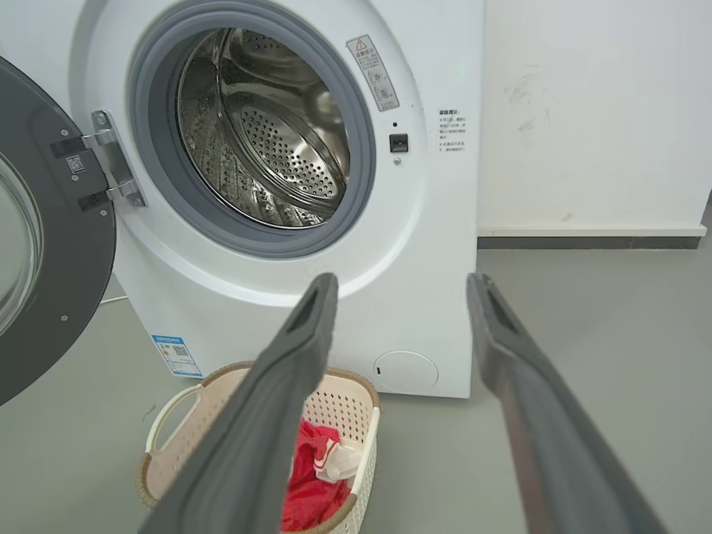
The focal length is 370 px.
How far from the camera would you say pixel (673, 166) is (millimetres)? It's 870 mm away.
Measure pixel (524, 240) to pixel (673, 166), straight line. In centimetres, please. Looks like 42.4 cm.
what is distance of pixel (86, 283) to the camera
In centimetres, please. 54.8 cm or so.
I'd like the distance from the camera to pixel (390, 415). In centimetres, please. 68.0 cm from the camera.
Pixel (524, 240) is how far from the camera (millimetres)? Close to 1075 mm.
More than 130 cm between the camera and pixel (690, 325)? No.
